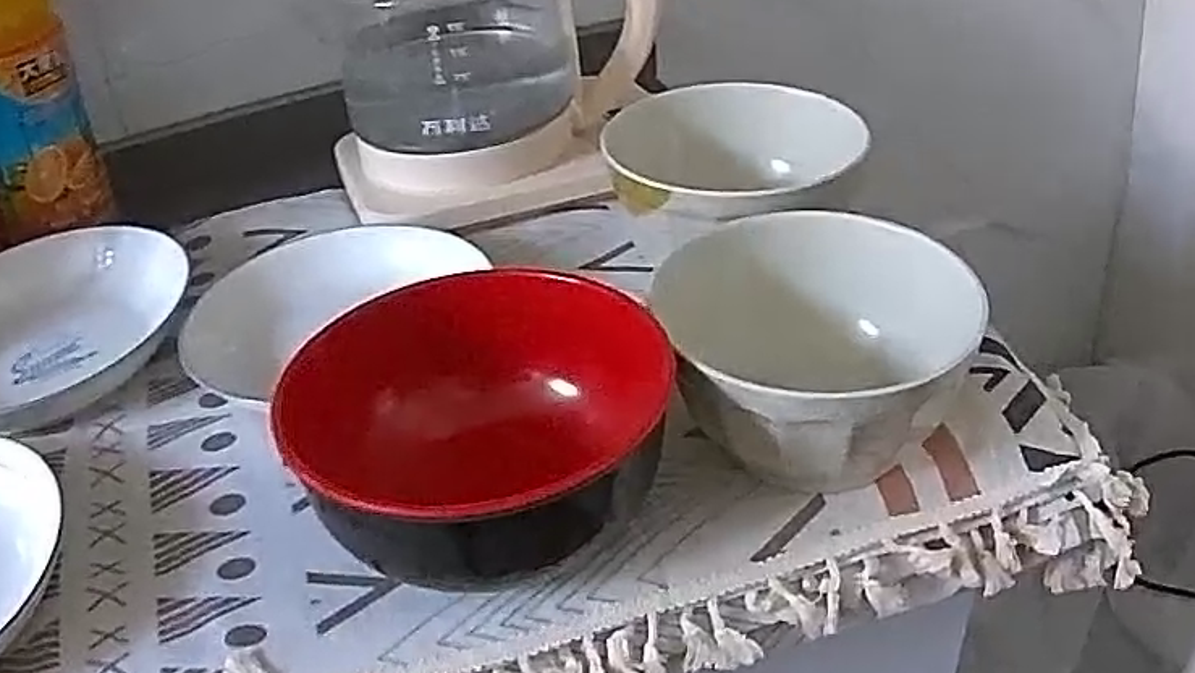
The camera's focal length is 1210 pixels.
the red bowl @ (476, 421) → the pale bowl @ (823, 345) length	17.5 cm.
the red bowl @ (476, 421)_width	15.5 cm.
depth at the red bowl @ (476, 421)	54.3 cm.
